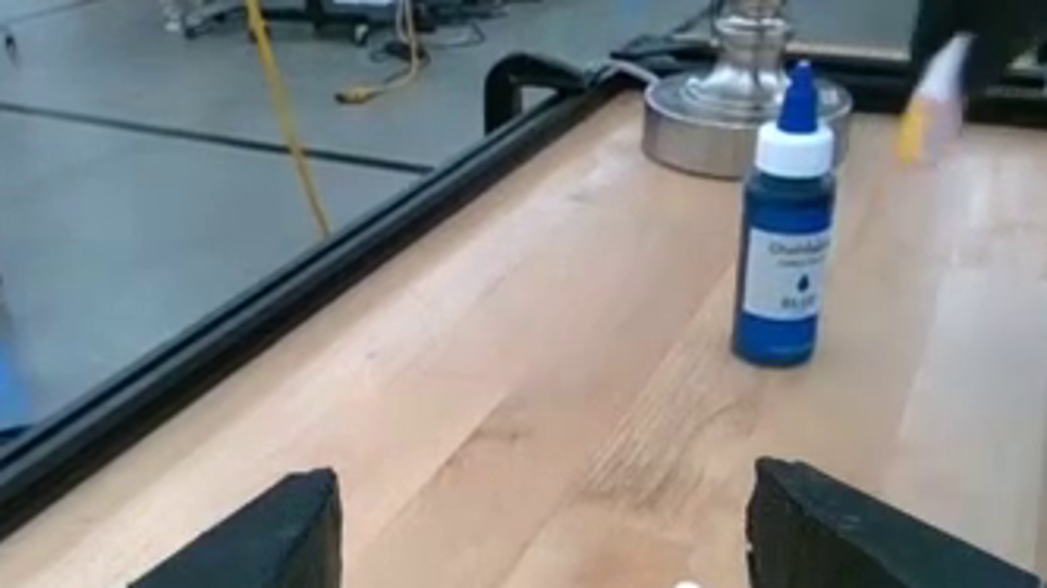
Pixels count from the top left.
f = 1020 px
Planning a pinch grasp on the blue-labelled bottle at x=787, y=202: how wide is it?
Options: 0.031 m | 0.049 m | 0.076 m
0.031 m
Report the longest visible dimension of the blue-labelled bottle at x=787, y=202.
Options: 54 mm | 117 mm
117 mm
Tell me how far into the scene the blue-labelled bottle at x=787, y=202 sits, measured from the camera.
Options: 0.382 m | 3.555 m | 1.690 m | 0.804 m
0.382 m
